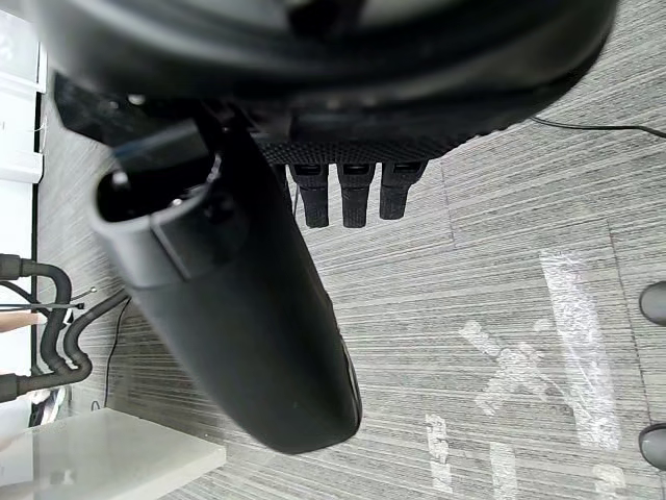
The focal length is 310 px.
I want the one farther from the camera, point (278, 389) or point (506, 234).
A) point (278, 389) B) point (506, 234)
B)
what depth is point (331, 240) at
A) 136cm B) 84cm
B)
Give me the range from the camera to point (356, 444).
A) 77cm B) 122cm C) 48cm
A)
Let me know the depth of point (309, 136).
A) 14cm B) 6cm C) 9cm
B)
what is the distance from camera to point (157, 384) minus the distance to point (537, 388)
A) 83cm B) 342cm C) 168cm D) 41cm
A)
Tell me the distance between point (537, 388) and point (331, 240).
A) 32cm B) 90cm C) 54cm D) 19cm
C)
